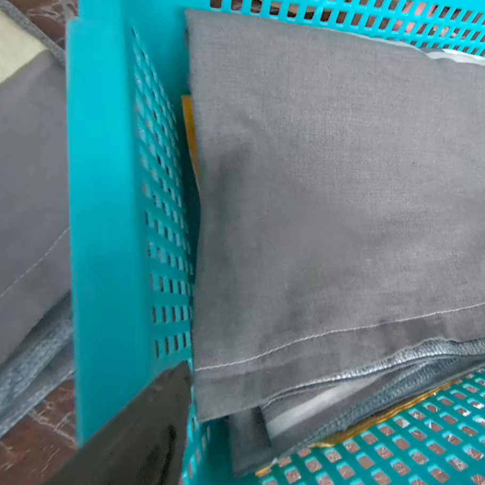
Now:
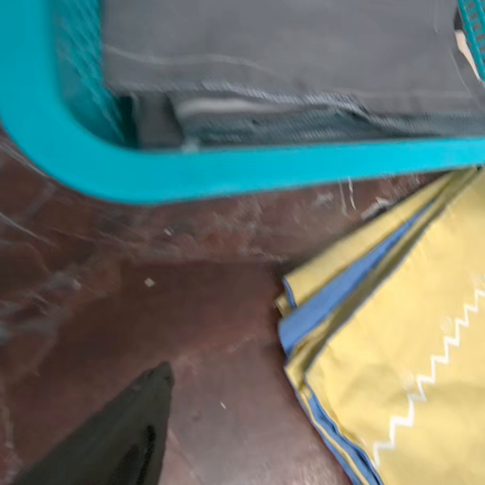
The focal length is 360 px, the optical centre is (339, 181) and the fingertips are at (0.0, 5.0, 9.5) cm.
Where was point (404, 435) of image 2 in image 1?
out of view
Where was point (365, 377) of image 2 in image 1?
out of view
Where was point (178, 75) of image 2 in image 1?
[269, 382]
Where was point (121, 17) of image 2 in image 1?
[211, 319]
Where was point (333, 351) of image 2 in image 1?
out of view
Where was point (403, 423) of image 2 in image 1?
out of view
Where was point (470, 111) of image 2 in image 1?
out of view
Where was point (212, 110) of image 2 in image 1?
[303, 417]
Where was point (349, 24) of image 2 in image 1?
[428, 223]
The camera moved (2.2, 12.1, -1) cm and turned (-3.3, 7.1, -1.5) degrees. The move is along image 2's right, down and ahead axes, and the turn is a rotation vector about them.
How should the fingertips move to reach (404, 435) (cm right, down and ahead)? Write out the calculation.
Match in image 1: out of view, so can't triangulate
Estimated depth ≈ 22.1 cm
Right of the camera ≈ 4.0 cm
Down from the camera ≈ 14.6 cm
Offset = (right, down, depth) - fingertips = (4.0, 14.6, 22.1) - (0.0, 5.0, 9.5) = (4.0, 9.6, 12.6) cm
Is that point where the fingertips would close? no
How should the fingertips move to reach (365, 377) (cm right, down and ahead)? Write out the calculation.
Match in image 1: out of view, so can't triangulate
Estimated depth ≈ 21.9 cm
Right of the camera ≈ 1.6 cm
Down from the camera ≈ 11.2 cm
Offset = (right, down, depth) - fingertips = (1.6, 11.2, 21.9) - (0.0, 5.0, 9.5) = (1.6, 6.2, 12.4) cm
Is that point where the fingertips would close? no
